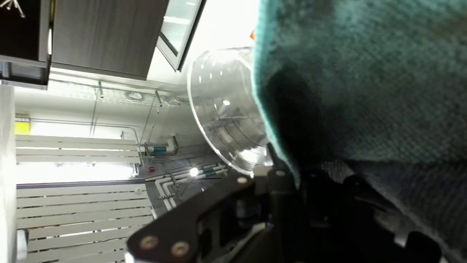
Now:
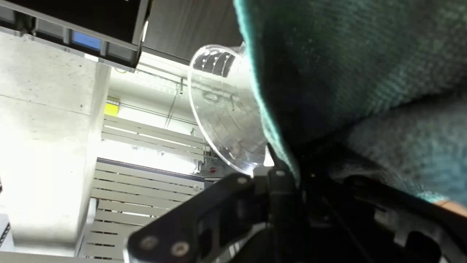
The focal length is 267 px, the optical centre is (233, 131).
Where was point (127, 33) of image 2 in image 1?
[31, 51]
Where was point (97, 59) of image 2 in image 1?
[1, 82]
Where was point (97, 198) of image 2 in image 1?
[26, 229]
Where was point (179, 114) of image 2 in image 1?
[104, 119]
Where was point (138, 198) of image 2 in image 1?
[75, 216]
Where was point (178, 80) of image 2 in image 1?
[95, 84]
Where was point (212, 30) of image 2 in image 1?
[124, 38]
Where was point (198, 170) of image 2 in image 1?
[136, 172]
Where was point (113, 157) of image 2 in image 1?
[35, 180]
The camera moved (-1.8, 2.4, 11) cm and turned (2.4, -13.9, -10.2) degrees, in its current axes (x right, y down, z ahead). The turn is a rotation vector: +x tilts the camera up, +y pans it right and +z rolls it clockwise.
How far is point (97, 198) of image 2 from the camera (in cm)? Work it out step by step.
In image 1: (26, 229)
Lens distortion: small
Corrected for the turn = (26, 229) rotated by (-2.4, 13.9, 10.2) degrees = (100, 199)
Disparity in x = 100 − 97 = 3 px, too small to triangulate
Depth ≈ 317.9 cm
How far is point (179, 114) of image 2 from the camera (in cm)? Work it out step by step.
In image 1: (104, 119)
Lens distortion: small
Corrected for the turn = (104, 119) rotated by (-2.4, 13.9, 10.2) degrees = (179, 115)
Disparity in y = 115 − 114 = 1 px, too small to triangulate
Depth ≈ 478.5 cm
